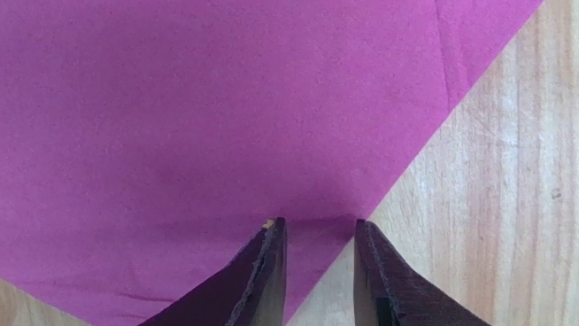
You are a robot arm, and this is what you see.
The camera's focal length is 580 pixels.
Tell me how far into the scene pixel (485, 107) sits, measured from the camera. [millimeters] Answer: 143
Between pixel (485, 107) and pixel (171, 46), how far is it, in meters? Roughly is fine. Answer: 0.08
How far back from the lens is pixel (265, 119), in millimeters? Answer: 144
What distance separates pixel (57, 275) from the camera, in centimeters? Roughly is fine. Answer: 16
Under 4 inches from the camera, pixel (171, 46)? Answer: No.
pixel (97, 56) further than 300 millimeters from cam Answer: No.
